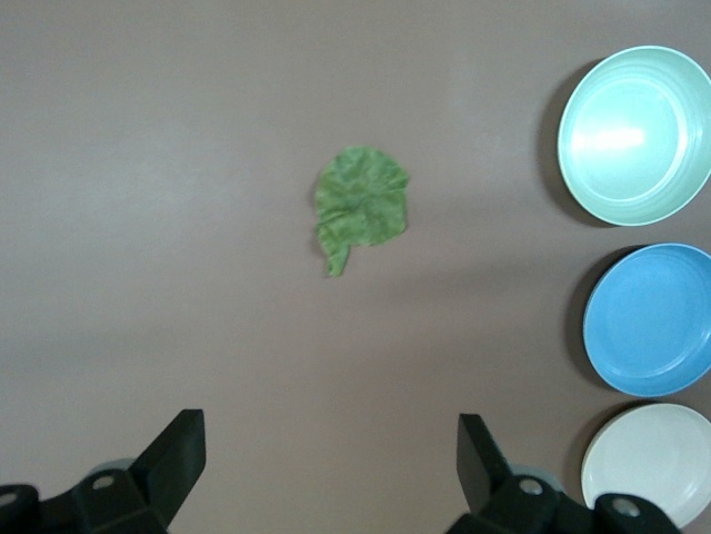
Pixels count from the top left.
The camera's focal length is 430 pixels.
the spot at 297,413 observed depth - 0.54 metres.
the spot at 586,251 range from camera - 0.53 metres.
the spot at 636,127 range from camera - 0.51 metres.
range the spot at 586,251 to the spot at 194,258 - 0.47 metres.
nearest to cam (the spot at 553,463|the spot at 194,258) - The spot at 194,258.
the spot at 414,359 to the spot at 297,413 dist - 0.16 metres.
